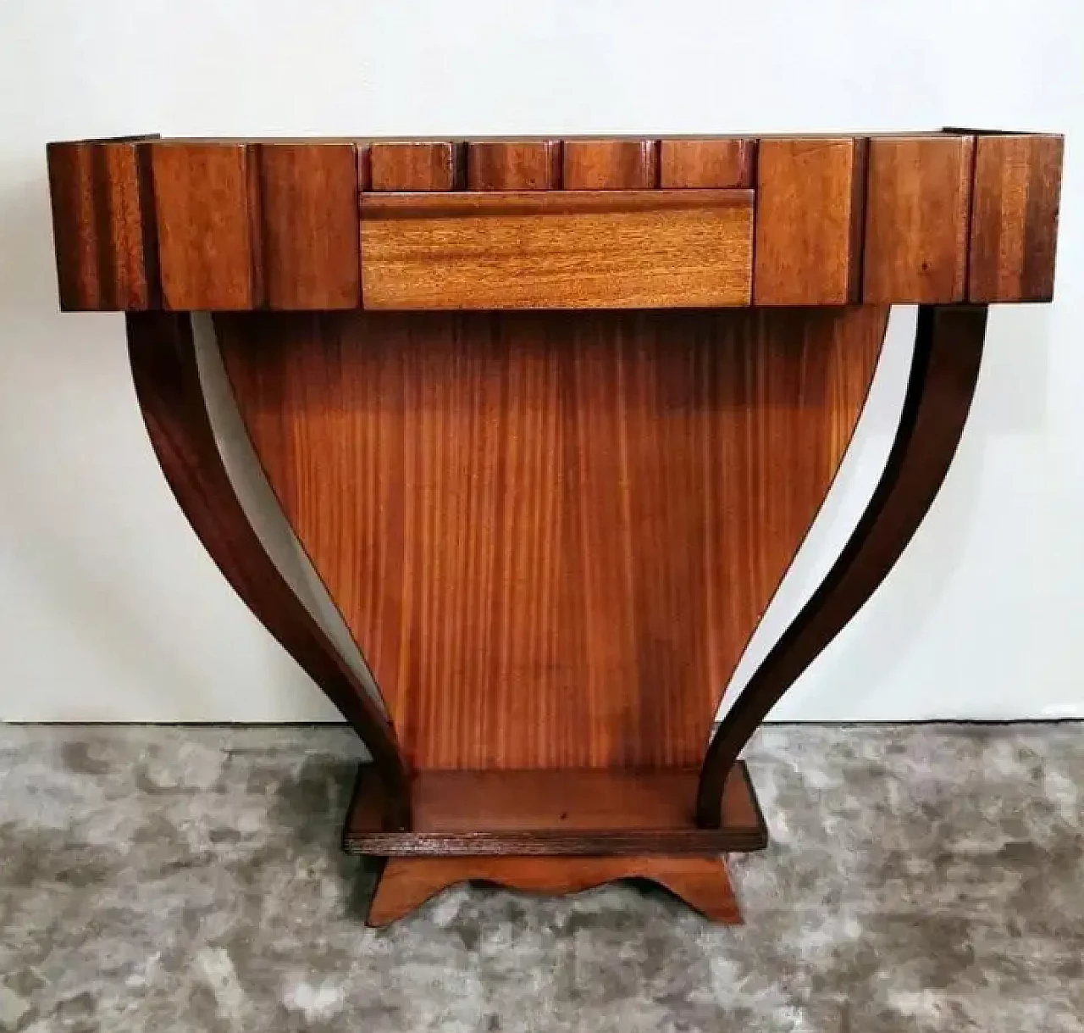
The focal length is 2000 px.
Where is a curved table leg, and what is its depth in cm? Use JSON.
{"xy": [874, 530], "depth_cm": 176.3}
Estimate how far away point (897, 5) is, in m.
2.016
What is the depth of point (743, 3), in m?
2.014
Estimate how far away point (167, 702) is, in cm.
229.5
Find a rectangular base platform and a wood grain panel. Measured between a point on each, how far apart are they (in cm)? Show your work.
Rectangular base platform: at (554, 813), depth ≈ 197.6 cm
Wood grain panel: at (553, 508), depth ≈ 194.7 cm
Gap in the image plane ≈ 30.1 cm
Depth gap = 197.6 − 194.7 = 2.9 cm
Distance = √(gap in the image plane² + depth gap²) = √(30.1² + 2.9²) = 30.2 cm
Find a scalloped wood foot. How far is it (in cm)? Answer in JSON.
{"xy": [554, 878], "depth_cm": 196.0}
